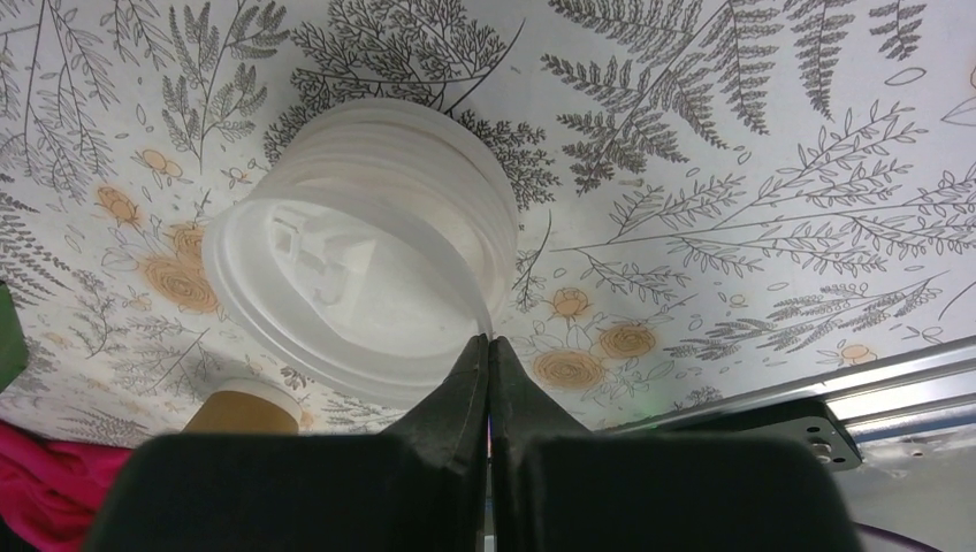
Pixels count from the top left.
The tan cup appears at a camera distance of 0.341 meters.
With respect to the fingers, the tan cup is located on the left.
